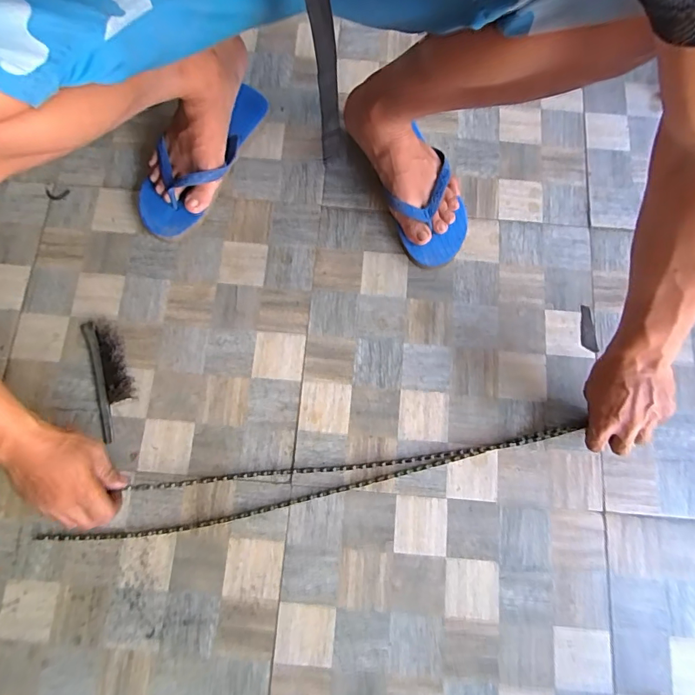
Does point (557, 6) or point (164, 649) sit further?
point (164, 649)

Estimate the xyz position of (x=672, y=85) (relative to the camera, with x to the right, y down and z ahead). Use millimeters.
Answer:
(184, -148, 236)

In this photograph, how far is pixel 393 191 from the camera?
22.62 inches

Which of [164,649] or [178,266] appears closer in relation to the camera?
[164,649]

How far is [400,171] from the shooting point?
0.56 m

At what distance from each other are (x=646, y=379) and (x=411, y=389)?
0.26 m

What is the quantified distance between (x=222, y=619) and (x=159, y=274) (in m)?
0.46

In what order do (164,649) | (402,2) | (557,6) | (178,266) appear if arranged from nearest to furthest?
(557,6) < (402,2) < (164,649) < (178,266)

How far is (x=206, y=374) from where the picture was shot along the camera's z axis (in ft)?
1.86

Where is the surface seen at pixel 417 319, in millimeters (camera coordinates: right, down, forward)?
(98, -40, 586)

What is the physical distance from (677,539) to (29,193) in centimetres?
100.6

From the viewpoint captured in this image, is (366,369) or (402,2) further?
(366,369)

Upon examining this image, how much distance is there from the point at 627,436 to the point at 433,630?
0.32 m

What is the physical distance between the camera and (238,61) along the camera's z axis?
565 mm

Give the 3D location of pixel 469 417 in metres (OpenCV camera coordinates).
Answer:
(0.162, 0.092, 0.553)

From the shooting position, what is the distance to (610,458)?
0.54 meters

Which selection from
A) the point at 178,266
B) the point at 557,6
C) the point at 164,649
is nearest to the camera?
the point at 557,6

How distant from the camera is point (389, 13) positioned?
0.38 meters

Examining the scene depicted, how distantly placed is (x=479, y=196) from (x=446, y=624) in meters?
0.58

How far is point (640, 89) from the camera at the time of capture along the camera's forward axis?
0.67 m

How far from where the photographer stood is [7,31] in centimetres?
28.6

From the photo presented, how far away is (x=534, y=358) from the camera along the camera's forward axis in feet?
1.89

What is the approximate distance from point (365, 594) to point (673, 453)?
0.43 metres
